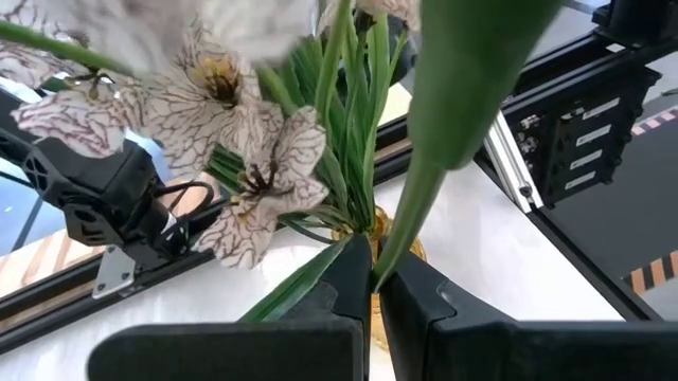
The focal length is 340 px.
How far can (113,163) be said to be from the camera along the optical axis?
0.311m

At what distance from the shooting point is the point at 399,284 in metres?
0.076

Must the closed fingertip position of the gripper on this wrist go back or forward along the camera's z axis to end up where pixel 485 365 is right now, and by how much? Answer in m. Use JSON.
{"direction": "back", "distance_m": 0.070}

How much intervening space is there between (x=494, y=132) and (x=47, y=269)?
0.575 m

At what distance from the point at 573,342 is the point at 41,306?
55.7cm

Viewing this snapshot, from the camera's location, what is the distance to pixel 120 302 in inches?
15.59

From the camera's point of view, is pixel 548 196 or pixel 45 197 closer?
pixel 45 197

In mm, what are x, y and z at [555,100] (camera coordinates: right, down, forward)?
(233, -103, 371)

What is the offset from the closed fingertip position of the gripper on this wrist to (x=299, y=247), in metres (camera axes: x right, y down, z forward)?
(-0.056, 0.038, 0.256)

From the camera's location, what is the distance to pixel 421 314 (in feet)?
0.205

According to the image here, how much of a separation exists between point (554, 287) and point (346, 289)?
0.258 meters

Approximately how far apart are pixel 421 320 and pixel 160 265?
396 millimetres

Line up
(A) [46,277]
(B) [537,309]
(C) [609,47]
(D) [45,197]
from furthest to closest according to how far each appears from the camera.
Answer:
(A) [46,277], (C) [609,47], (D) [45,197], (B) [537,309]

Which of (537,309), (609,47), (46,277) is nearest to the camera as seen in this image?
(537,309)

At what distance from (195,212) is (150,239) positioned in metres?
0.066

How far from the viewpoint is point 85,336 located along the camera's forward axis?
1.245 ft

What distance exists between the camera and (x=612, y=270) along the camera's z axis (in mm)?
256

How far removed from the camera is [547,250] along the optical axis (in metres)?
0.282

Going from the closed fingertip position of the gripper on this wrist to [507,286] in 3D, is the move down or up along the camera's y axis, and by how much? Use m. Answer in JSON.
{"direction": "down", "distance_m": 0.055}

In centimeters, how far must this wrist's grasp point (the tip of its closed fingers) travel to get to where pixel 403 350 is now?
3.8

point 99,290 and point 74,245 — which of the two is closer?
point 99,290

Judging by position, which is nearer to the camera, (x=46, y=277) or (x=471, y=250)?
(x=471, y=250)

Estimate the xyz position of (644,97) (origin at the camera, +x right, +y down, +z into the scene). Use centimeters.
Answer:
(35.8, -11.4, 40.3)

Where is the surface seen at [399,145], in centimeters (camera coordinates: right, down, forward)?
(6.7, -5.7, 40.2)

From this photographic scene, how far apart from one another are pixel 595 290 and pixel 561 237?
4.8 centimetres

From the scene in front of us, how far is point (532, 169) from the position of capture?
1.451 feet

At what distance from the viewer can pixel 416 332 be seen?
0.213 feet
